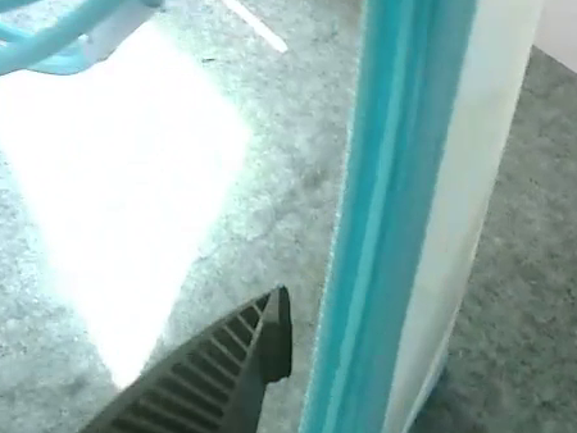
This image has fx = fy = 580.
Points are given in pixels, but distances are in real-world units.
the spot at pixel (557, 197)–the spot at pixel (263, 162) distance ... 173 millimetres
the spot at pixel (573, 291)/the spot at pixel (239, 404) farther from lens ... the spot at pixel (573, 291)
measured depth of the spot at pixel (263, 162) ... 340 millimetres
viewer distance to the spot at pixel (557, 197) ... 326 millimetres
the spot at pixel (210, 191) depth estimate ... 326 millimetres
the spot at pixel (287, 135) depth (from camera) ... 353 millimetres
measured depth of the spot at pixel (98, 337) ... 274 millimetres
